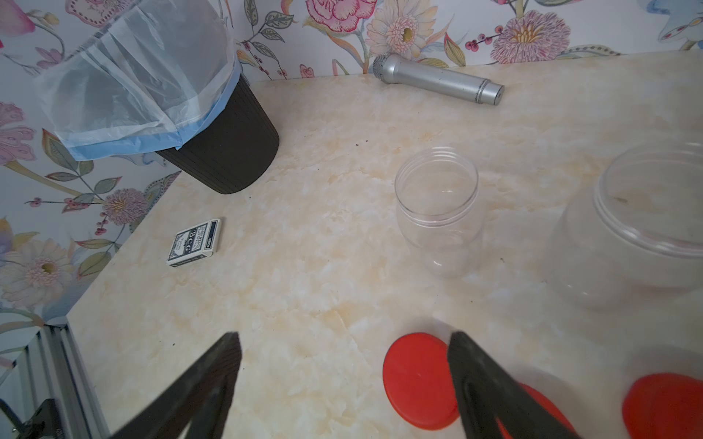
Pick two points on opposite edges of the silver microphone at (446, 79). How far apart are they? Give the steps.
True size ≈ 22.8 cm
Edge pixels: (372, 64), (503, 92)
Apparent size = √((503 − 372)² + (92 − 64)²) = 134 px
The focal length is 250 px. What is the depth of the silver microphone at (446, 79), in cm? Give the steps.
Depth = focal length × true size ÷ apparent size = 250 × 22.8 ÷ 134 = 42.5 cm
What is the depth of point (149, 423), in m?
0.06
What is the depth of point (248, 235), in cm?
42.9
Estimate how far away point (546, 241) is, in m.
0.25
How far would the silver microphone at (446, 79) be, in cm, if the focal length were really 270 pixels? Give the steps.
Depth = focal length × true size ÷ apparent size = 270 × 22.8 ÷ 134 = 45.9 cm
